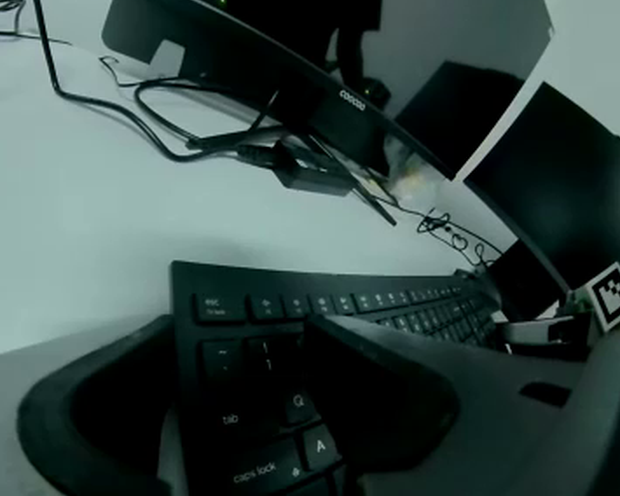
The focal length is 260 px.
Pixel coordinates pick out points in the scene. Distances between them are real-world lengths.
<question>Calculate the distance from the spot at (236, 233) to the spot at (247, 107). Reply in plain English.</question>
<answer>Roughly 26.2cm in a straight line.</answer>
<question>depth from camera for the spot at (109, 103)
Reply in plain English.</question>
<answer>Its depth is about 15.3cm.</answer>
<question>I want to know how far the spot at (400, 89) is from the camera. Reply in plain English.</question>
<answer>Maybe 31.2cm.</answer>
